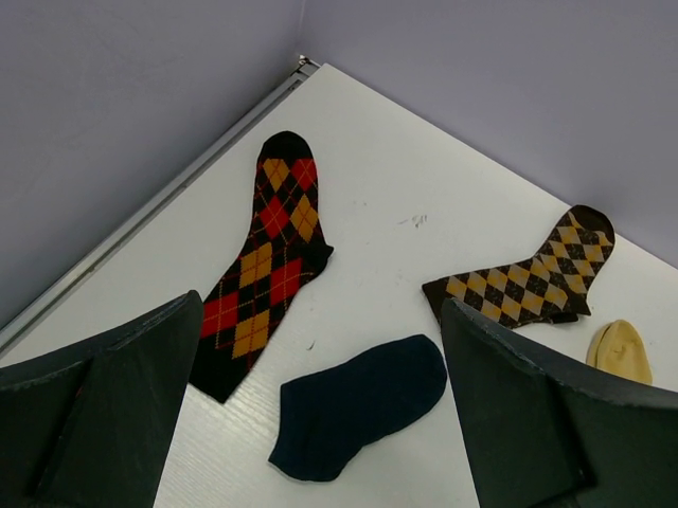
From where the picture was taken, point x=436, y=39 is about 0.527 m away.
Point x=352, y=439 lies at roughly 0.378 m from the camera.
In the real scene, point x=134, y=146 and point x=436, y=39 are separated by 0.389 m, point to point.
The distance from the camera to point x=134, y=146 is 0.434 m.
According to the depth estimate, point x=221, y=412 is 0.373 m from the camera.
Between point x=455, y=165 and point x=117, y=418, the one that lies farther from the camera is point x=455, y=165.
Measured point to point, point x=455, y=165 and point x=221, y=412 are 0.436 m apart.
